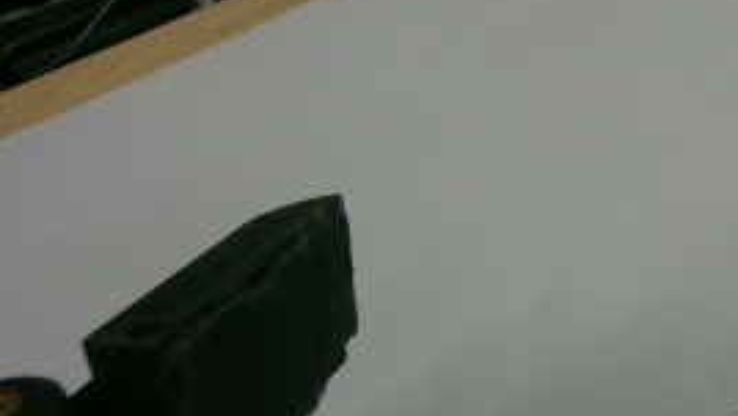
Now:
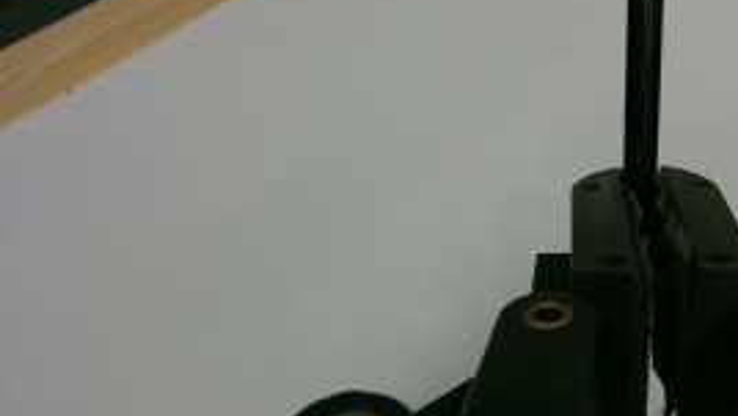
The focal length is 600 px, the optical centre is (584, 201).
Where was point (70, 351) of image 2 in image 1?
[233, 192]
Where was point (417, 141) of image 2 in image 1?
[512, 67]
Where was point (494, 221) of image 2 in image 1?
[574, 120]
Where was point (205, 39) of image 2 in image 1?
out of view
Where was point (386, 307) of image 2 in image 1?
[484, 173]
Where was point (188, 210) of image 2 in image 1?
[327, 107]
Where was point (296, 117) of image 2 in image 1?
[414, 49]
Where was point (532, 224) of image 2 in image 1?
[606, 123]
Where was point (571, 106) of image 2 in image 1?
[641, 46]
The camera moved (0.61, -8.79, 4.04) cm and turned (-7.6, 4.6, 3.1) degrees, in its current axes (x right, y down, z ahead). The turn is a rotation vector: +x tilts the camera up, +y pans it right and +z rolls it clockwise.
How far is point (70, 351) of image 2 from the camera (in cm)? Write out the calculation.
Match in image 1: (233, 192)
Lens distortion: small
Corrected for the turn = (233, 192) rotated by (7.6, -4.6, -3.1) degrees = (159, 131)
Shift in y = 131 − 351 = -220 px
Pixels from centre = 131 − 201 = -70 px
Depth = (focal length × move down − pixels from centre × move ahead) ÷ shift = (600 × (-8.79) − (-70) × 4.04) ÷ (-220) = (-5274 − (-282.8)) ÷ (-220) = -4991.2 ÷ (-220) = 22.7 cm
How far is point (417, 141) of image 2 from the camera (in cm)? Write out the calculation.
Match in image 1: (512, 67)
Lens distortion: small
Corrected for the turn = (512, 67) rotated by (7.6, -4.6, -3.1) degrees = (449, -16)
Shift in y = -16 − 141 = -157 px
Pixels from centre = -16 − 201 = -217 px
Depth = (focal length × move down − pixels from centre × move ahead) ÷ shift = (600 × (-8.79) − (-217) × 4.04) ÷ (-157) = (-5274 − (-876.68)) ÷ (-157) = -4397.32 ÷ (-157) = 28.0 cm
